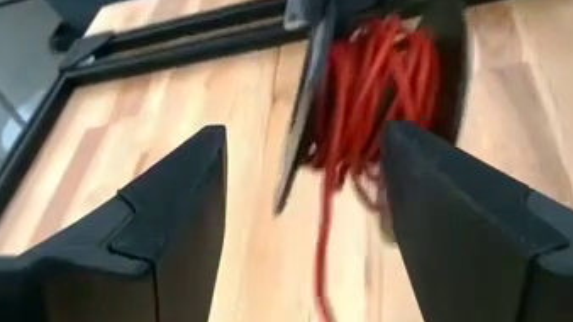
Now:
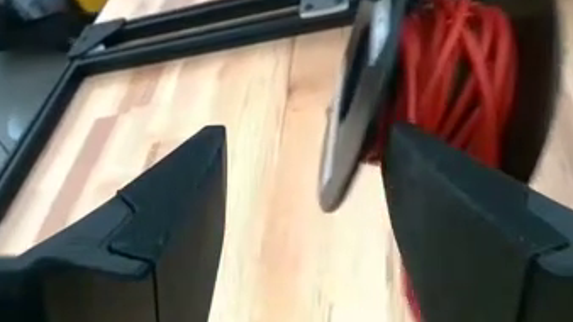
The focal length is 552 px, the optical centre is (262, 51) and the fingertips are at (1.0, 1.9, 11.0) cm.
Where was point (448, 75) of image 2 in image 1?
[376, 93]
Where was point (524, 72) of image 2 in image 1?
[443, 89]
